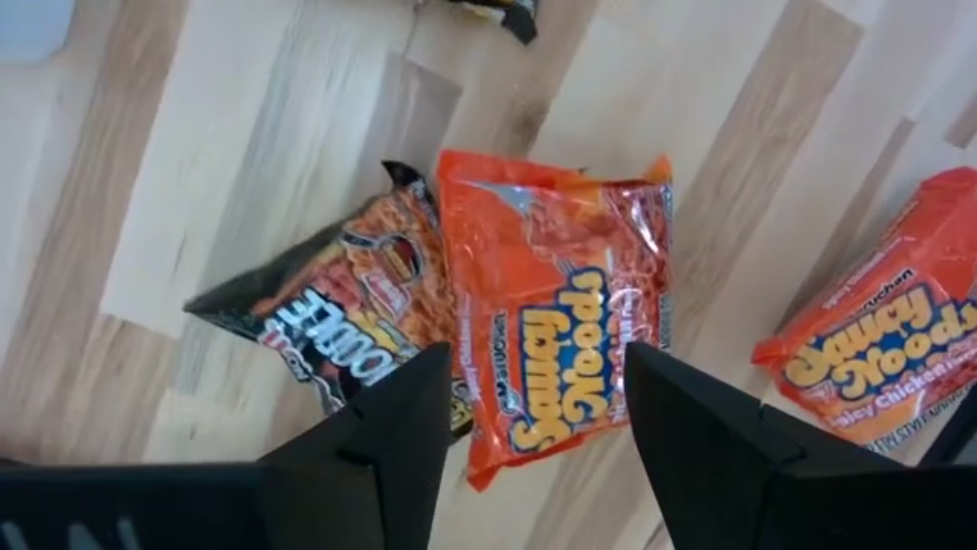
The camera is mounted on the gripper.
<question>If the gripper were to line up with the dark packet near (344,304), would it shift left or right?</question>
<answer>Left.</answer>
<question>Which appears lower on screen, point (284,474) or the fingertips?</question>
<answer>Point (284,474).</answer>
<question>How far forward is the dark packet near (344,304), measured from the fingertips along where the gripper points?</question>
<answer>10.2 cm.</answer>
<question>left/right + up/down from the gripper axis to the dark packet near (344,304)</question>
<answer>Left 7.5 cm; down 2.8 cm.</answer>
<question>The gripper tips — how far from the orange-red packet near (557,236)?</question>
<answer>11.7 cm.</answer>
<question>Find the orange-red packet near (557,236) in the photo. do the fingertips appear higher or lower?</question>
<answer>Lower.</answer>
